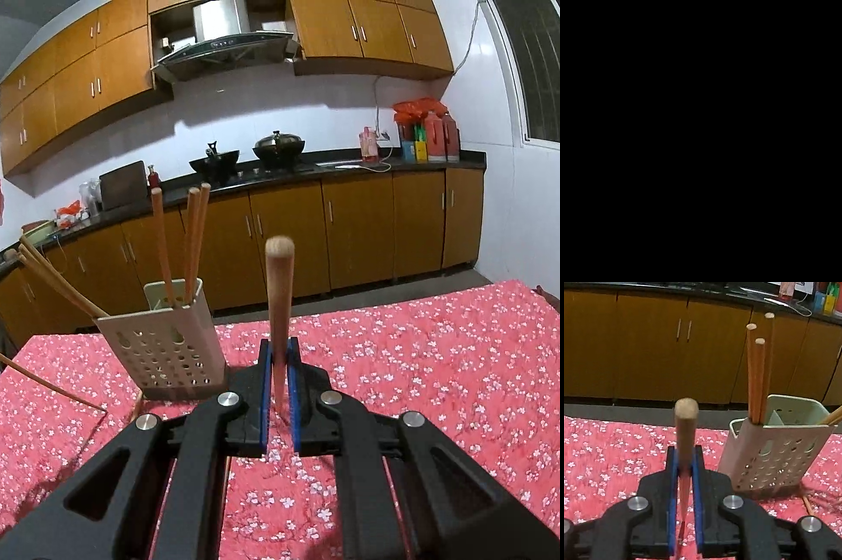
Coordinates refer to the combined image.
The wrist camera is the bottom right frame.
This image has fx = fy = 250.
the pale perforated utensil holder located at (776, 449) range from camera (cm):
29.5
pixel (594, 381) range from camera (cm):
139.3
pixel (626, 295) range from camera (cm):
113.7
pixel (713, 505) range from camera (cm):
8.2
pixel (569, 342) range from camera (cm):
121.2
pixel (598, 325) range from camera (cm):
119.6
